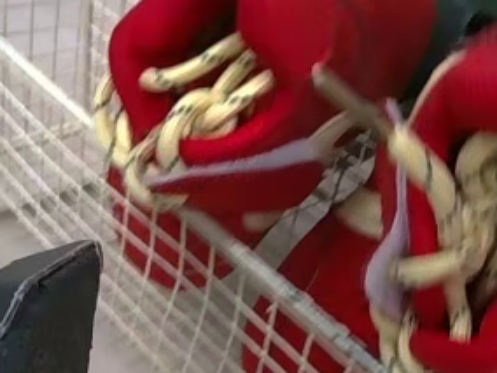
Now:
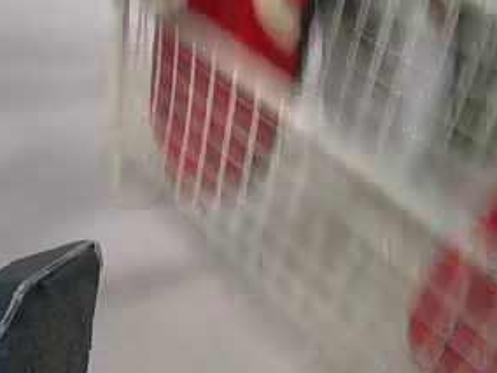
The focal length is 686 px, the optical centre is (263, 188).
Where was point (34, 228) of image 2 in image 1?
out of view
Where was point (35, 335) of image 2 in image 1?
on the gripper
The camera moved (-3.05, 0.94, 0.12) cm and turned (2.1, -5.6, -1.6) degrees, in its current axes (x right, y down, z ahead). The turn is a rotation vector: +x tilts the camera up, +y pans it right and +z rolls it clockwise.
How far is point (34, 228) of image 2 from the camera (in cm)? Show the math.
Match in image 1: out of view, so can't triangulate
Depth ≈ 30.8 cm
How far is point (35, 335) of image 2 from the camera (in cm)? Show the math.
Match in image 1: it moves with the camera, so can't triangulate
Depth ≈ 7.7 cm
